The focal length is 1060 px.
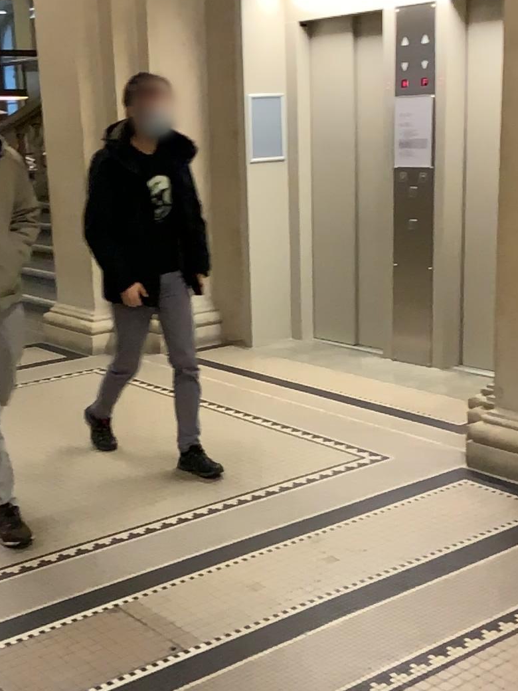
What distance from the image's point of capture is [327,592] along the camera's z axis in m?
3.61

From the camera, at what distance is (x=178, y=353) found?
4.81 meters

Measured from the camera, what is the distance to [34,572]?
380cm

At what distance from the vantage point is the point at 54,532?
420cm

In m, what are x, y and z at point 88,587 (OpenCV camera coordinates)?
(-0.60, 0.85, 3.67)

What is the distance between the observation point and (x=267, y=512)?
434 cm

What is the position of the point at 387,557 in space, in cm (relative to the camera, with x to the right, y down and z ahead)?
(47, 77, 387)

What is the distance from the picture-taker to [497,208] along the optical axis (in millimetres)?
4645

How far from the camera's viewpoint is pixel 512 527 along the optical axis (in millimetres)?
4098

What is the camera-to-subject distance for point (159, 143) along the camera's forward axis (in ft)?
15.4

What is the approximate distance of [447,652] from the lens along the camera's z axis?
3175 millimetres
